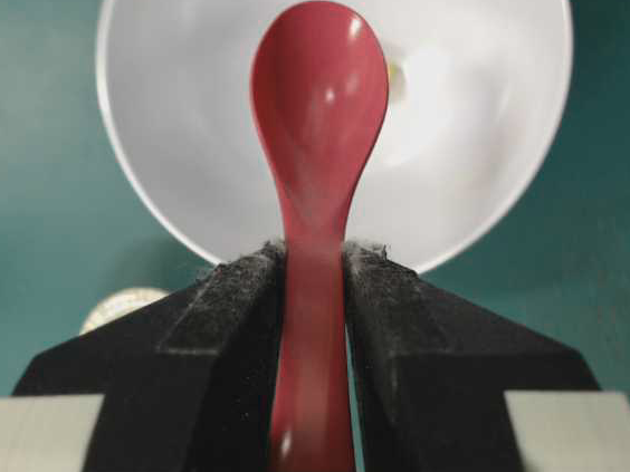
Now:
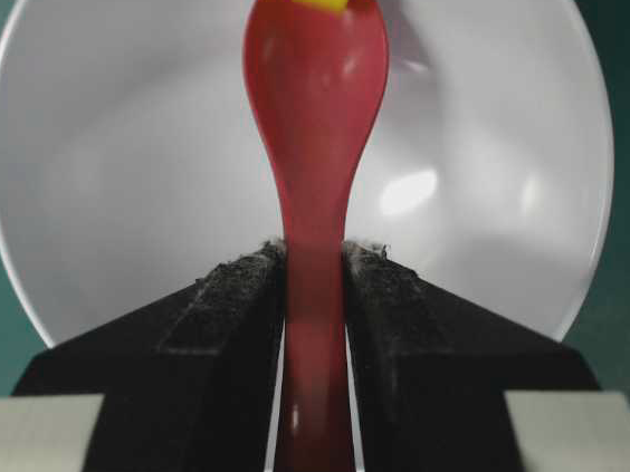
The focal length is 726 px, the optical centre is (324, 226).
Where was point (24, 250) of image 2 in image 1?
[138, 77]
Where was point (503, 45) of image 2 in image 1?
out of view
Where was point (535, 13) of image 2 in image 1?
out of view
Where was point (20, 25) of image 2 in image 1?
out of view
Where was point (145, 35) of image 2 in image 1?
out of view
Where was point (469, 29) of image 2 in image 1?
out of view
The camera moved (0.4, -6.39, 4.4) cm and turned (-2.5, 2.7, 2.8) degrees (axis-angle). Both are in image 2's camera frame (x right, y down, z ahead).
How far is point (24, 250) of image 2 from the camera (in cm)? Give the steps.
Match in image 1: (138, 77)
Lens distortion: small
Without the rotation = (138, 77) rotated by (2.5, -2.7, -2.8) degrees = (91, 52)
Parallax in y = 52 - 250 = -198 px
Pixels from centre = 52 - 226 = -174 px
Depth = (focal length * move down - pixels from centre * move ahead) / parallax = (726 * (-6.39) - (-174) * 4.4) / (-198) = (-4639.14 - (-765.6)) / (-198) = -3873.54 / (-198) = 19.6 cm
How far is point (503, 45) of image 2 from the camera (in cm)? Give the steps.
Match in image 1: out of view, so can't triangulate
Depth by eye ≈ 19.3 cm
